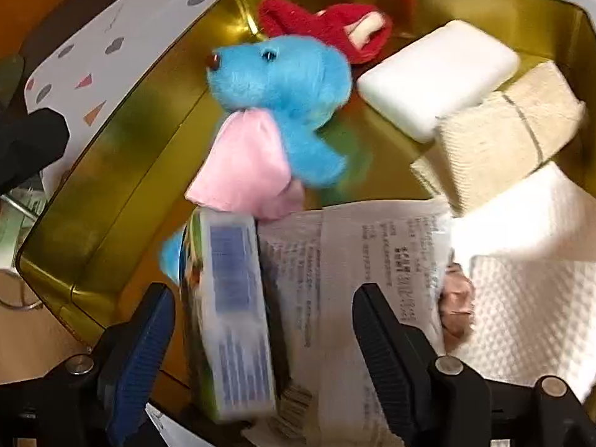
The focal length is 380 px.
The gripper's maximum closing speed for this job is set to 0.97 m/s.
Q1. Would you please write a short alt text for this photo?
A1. A robot gripper reaches into a gold container holding a soft toy, a printed packet, cloth and other small items.

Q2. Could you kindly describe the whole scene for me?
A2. A gripper with dark fingers is positioned over a shiny gold container. Inside are a blue plush animal in pink clothing, a small box-like package, a whitish packet covered in print, a white block, a folded beige cloth and some white textured material. A red soft item lies near the top edge.

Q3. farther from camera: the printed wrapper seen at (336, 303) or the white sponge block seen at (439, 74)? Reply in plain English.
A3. The farther one is the white sponge block.

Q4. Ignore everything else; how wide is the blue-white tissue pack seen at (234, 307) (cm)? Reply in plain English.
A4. Around 2.8 cm across.

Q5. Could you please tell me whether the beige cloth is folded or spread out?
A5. Folded

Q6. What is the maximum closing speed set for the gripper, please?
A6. 0.97 m/s

